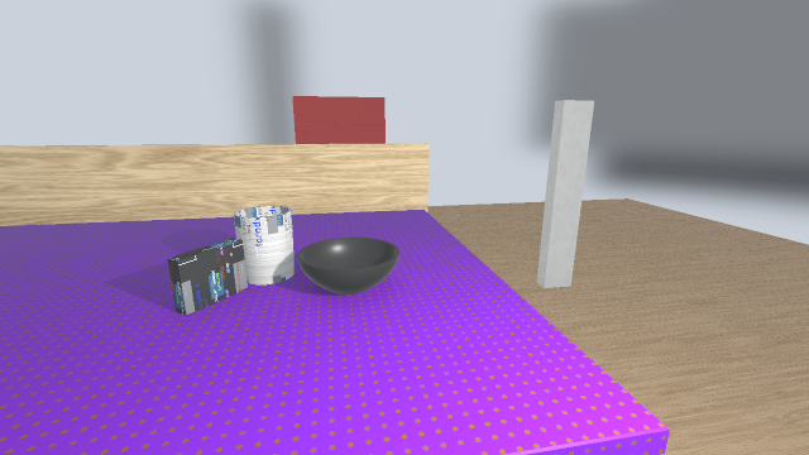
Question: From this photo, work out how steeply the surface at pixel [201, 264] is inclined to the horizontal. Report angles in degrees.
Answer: 90

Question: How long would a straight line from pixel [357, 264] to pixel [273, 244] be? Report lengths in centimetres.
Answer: 14.5

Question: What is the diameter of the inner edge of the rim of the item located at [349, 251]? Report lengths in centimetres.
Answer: 15.3

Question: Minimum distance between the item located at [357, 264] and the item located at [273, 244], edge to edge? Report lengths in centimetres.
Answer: 3.1

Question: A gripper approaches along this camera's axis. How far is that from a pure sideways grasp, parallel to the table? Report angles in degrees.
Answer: 15

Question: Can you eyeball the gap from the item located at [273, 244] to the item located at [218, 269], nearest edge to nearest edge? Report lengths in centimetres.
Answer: 1.1

